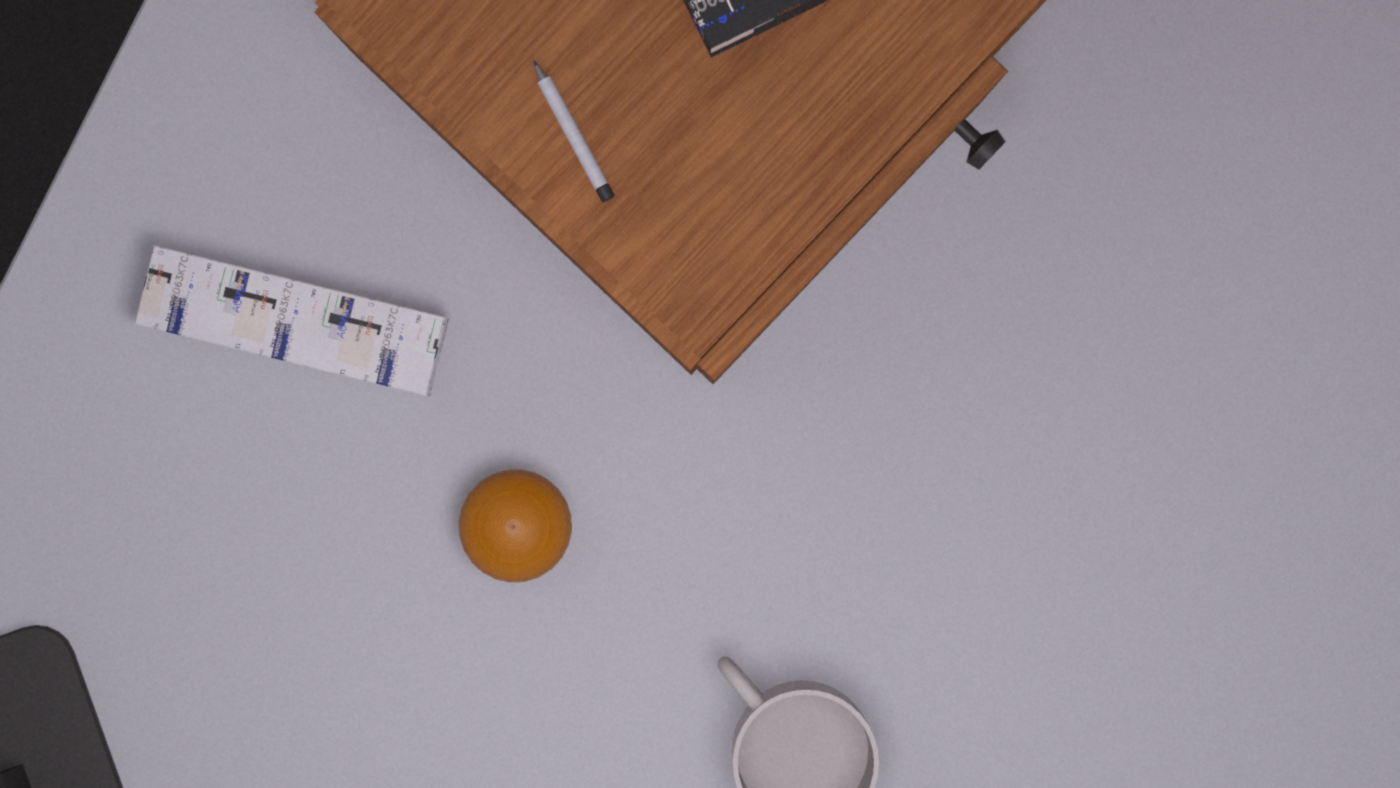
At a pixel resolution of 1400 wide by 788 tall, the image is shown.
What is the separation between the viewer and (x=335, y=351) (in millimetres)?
2584

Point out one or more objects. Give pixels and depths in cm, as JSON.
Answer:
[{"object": "pen", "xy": [573, 135], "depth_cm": 234.4}, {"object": "box", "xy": [291, 321], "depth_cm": 258.4}]

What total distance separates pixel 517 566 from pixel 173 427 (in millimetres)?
249

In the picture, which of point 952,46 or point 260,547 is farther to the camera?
point 260,547

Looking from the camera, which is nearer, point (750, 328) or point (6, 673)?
point (750, 328)

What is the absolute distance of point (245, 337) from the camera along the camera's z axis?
2.584 m

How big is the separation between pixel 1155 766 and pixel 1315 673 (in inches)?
4.71

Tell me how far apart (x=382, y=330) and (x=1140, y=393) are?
1.610 ft

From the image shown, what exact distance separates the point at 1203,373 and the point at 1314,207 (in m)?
0.129

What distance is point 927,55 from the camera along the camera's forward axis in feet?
7.721

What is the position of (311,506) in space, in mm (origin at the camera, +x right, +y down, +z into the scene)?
(-251, 73, 2623)

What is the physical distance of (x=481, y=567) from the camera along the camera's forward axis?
2575mm

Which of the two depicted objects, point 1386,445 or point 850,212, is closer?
point 850,212

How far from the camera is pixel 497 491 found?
2.563 metres

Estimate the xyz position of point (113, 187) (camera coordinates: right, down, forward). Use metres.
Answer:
(-0.380, -0.134, 2.624)

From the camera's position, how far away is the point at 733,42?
7.627ft

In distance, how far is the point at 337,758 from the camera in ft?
8.601

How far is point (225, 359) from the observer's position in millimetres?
2623
